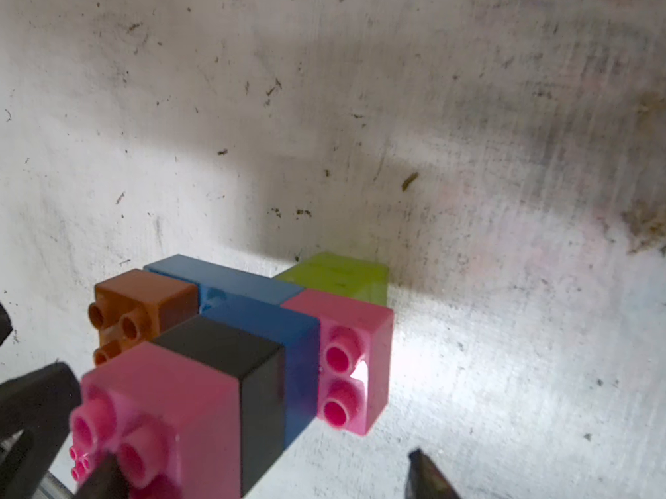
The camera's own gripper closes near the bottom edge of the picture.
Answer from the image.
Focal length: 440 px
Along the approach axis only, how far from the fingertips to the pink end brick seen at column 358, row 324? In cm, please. Approximately 4.5 cm.
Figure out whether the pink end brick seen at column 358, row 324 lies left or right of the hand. Right.
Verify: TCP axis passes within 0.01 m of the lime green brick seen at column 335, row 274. No.
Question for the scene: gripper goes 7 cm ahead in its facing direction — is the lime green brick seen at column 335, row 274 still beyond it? Yes.
